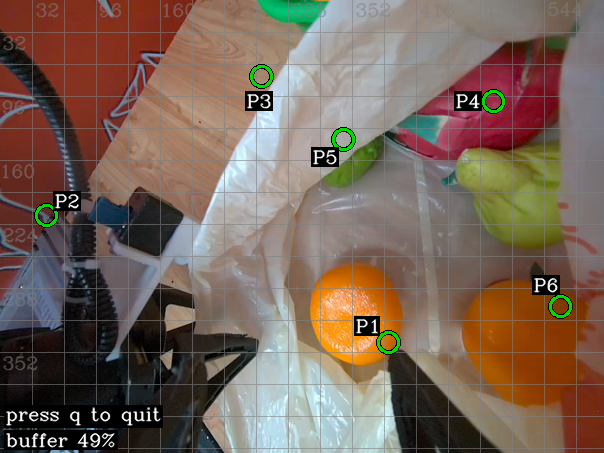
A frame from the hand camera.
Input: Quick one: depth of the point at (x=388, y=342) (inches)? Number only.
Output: 7.4
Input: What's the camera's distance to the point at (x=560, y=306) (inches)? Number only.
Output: 5.9
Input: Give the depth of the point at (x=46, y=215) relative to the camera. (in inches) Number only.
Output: 18.1
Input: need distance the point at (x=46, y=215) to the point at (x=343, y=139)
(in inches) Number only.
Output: 23.1
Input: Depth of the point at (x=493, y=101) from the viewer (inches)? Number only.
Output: 6.4
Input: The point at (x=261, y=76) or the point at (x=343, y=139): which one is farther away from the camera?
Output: point at (x=261, y=76)
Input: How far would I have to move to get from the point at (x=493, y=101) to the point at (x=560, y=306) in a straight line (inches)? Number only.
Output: 4.8
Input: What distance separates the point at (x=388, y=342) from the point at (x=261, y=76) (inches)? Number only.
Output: 13.3
